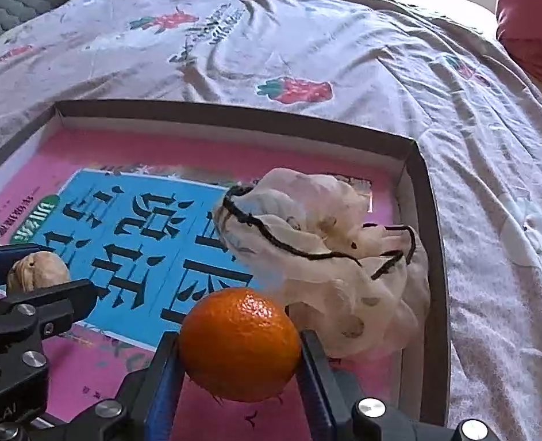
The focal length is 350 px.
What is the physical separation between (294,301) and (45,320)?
0.292 ft

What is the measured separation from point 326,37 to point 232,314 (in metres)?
0.444

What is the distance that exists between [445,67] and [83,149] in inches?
16.82

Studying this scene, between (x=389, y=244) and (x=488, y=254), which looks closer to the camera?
(x=389, y=244)

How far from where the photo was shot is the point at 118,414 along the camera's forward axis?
67 mm

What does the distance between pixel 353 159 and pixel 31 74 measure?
0.420 metres

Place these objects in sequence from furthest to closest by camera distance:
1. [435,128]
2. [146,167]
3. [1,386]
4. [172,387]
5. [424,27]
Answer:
[424,27] > [435,128] > [146,167] > [172,387] > [1,386]

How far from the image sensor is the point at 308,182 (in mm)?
145

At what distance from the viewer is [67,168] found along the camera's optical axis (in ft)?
0.778

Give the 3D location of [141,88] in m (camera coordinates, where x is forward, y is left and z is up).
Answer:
(0.327, 0.129, 0.138)

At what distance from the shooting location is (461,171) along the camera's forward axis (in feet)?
0.847

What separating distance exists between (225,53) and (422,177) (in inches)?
11.15

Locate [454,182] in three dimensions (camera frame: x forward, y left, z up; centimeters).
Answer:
(24.9, -14.4, 3.2)

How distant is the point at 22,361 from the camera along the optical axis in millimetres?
72

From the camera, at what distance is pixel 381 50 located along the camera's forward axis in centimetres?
40.9

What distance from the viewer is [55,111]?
0.861ft

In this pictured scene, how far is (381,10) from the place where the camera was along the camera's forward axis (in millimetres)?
564

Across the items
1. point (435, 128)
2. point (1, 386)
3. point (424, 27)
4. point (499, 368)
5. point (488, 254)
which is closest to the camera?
point (1, 386)

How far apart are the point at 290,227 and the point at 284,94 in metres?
0.241

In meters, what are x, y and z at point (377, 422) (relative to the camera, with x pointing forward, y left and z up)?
(0.068, -0.025, -0.045)

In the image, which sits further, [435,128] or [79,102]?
[435,128]

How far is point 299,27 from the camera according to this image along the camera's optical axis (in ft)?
1.494
